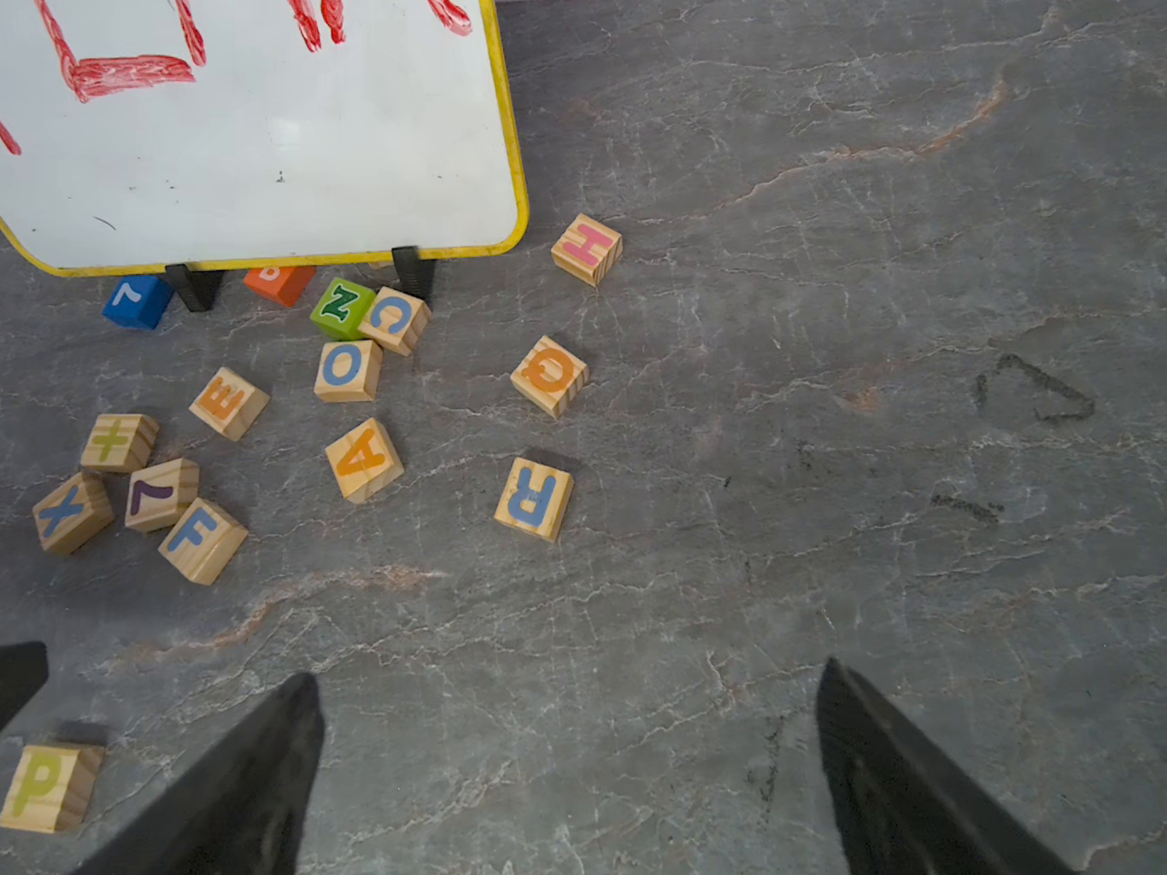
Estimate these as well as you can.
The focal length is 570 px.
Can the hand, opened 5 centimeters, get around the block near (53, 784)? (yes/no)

yes

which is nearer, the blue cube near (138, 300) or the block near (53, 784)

Pretty sure it's the block.

